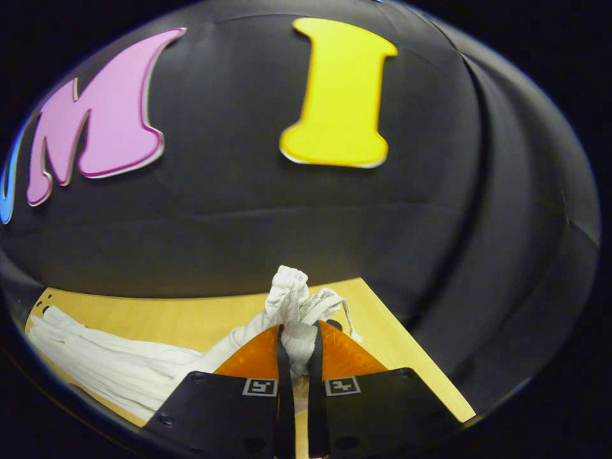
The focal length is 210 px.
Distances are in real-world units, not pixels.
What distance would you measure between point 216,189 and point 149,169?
0.11 meters

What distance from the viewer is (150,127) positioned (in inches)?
6.96

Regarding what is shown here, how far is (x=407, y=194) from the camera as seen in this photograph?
1.213 feet

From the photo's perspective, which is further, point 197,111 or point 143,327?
point 143,327

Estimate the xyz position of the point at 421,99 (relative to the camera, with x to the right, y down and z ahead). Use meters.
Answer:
(0.213, -0.267, 0.252)

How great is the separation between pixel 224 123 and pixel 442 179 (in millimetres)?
435

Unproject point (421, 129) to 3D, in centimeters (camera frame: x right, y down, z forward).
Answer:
(21.3, -20.7, 28.7)

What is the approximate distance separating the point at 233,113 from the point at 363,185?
0.776ft

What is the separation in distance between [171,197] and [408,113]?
41.4cm

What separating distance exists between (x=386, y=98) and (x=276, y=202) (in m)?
0.26

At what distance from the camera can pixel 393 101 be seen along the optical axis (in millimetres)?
246

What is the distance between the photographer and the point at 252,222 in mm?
326

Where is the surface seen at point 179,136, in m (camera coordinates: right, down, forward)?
(-0.162, -0.140, 0.202)

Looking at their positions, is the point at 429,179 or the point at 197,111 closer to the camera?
the point at 197,111

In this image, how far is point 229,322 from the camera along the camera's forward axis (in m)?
0.39

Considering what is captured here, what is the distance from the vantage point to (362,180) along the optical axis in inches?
12.68

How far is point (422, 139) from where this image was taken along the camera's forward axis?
29.9cm

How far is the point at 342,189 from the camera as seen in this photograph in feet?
1.06

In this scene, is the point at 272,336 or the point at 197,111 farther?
the point at 197,111

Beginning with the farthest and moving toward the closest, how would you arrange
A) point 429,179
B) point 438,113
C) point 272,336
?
point 429,179, point 438,113, point 272,336

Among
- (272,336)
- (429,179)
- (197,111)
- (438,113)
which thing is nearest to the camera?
(272,336)

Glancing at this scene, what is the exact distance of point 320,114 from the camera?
9.38 inches

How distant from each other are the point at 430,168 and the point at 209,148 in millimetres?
396
